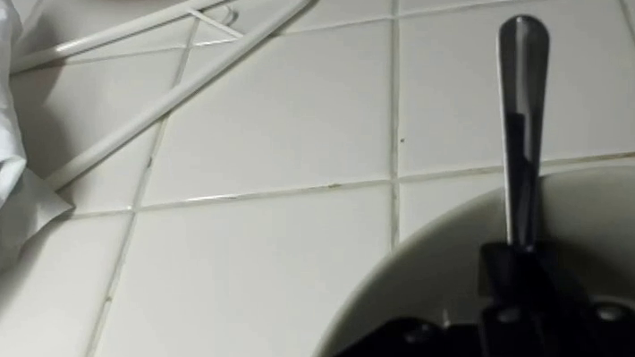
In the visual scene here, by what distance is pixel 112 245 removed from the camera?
28.2cm

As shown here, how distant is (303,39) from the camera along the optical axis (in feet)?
1.135

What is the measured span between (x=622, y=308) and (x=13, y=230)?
0.807 ft

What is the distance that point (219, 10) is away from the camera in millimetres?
381

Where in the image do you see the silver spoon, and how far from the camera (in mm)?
(523, 76), 161 mm

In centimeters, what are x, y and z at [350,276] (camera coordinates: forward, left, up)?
(24.0, -1.2, -3.6)

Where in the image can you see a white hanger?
(186, 90)

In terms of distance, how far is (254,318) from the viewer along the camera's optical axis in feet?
0.786

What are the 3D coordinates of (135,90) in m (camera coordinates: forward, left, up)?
(0.349, 0.090, 0.044)

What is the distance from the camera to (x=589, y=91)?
269 millimetres

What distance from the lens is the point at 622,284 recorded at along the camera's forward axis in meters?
0.173

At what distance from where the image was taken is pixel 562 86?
27.5 cm

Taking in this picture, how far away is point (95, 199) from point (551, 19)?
0.226m

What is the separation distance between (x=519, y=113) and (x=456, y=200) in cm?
9.1

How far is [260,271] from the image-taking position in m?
0.253

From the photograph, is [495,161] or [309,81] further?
[309,81]

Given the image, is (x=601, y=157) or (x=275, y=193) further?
(x=275, y=193)

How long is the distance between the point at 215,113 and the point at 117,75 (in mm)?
71

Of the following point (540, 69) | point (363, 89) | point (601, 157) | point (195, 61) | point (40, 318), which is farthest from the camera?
point (195, 61)
